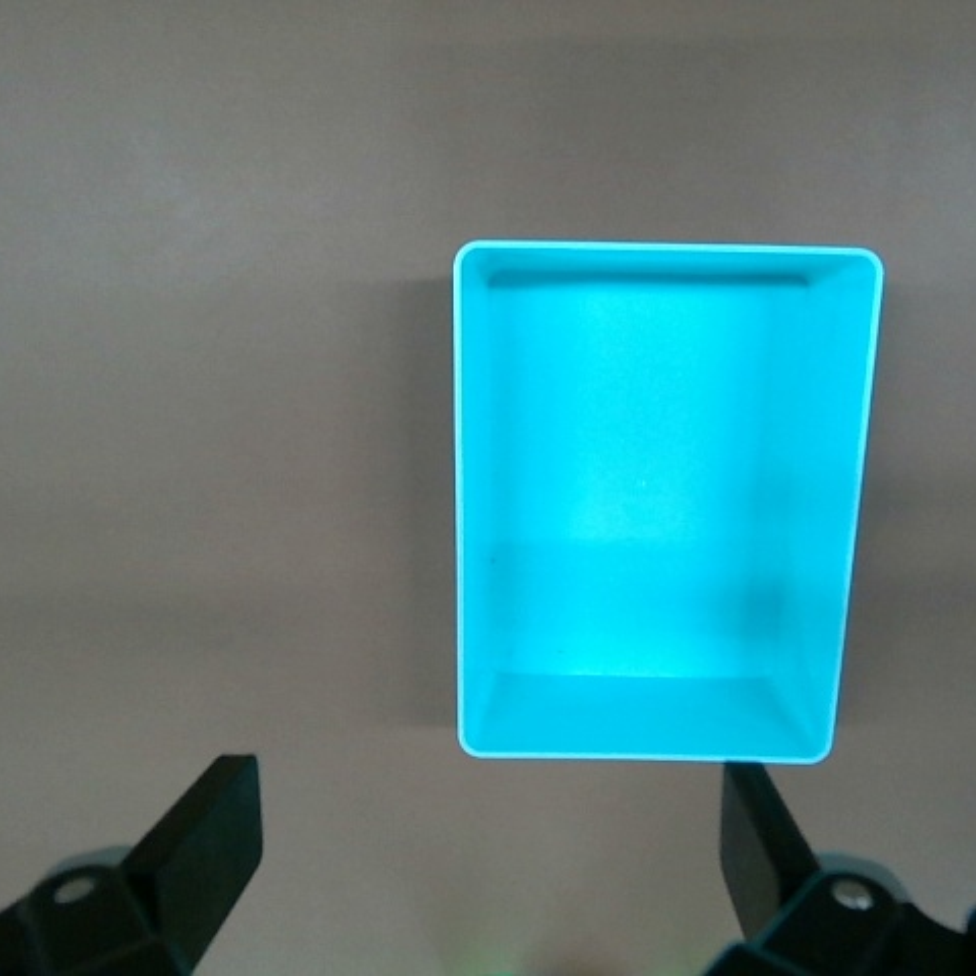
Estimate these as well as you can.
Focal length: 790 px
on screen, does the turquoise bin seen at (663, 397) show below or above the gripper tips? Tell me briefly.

The turquoise bin seen at (663, 397) appears above the gripper tips in the picture.

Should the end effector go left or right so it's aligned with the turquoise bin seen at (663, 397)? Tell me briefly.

Right.

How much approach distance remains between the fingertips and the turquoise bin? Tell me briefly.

38.1 cm or so.

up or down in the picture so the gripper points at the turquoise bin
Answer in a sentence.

I'd say up.

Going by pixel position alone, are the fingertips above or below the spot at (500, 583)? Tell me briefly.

In the picture, the fingertips are below the spot at (500, 583).

